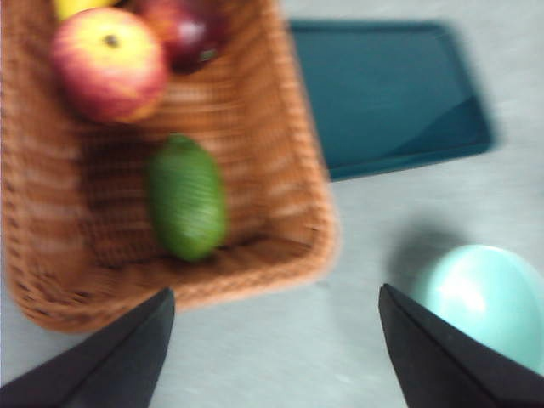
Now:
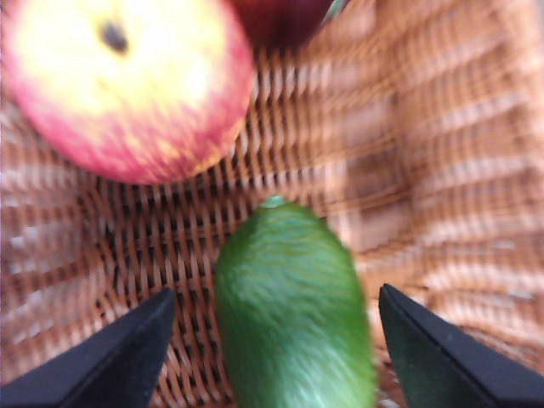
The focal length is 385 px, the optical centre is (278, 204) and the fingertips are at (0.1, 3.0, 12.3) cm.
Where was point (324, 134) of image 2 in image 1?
[203, 121]
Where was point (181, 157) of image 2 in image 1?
[132, 99]
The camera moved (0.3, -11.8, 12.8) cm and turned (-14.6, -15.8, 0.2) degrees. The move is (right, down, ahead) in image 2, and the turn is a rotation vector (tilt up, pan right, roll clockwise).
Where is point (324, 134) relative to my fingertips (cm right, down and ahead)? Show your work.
Match in image 1: (203, 121)
Lens distortion: small
With the camera's turn undone = (203, 121) rotated by (14.6, 15.8, -0.2) degrees = (308, 12)
Shift in y = 12 − 134 = -122 px
Pixels from centre = 12 − 204 = -192 px
Depth = (focal length × move down − pixels from centre × move ahead) ÷ shift = (385 × (-11.8) − (-192) × 12.8) ÷ (-122) = (-4543 − (-2457.6)) ÷ (-122) = -2085.4 ÷ (-122) = 17.1 cm
Right of the camera = (x − centre x) × depth ÷ focal length = (324 − 278) × 17.1 ÷ 385 = 2.0 cm
Down from the camera = (y − centre y) × depth ÷ focal length = (134 − 204) × 17.1 ÷ 385 = -3.1 cm
From the fingertips = (right, down, depth) − fingertips = (2.0, -3.1, 17.1) − (0.1, 3.0, 12.3) = (1.9, -6.1, 4.8) cm
Between the fingers? no
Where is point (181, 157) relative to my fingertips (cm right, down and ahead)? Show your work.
Match in image 1: (132, 99)
Lens distortion: small
With the camera's turn undone = (132, 99) rotated by (14.6, 15.8, -0.2) degrees = (236, -6)
Shift in y = -6 − 157 = -163 px
Pixels from centre = -6 − 204 = -210 px
Depth = (focal length × move down − pixels from centre × move ahead) ÷ shift = (385 × (-11.8) − (-210) × 12.8) ÷ (-163) = (-4543 − (-2688)) ÷ (-163) = -1855 ÷ (-163) = 11.4 cm
Right of the camera = (x − centre x) × depth ÷ focal length = (181 − 278) × 11.4 ÷ 385 = -2.9 cm
Down from the camera = (y − centre y) × depth ÷ focal length = (157 − 204) × 11.4 ÷ 385 = -1.4 cm
From the fingertips = (right, down, depth) − fingertips = (-2.9, -1.4, 11.4) − (0.1, 3.0, 12.3) = (-3.0, -4.4, -0.9) cm
Between the fingers? no
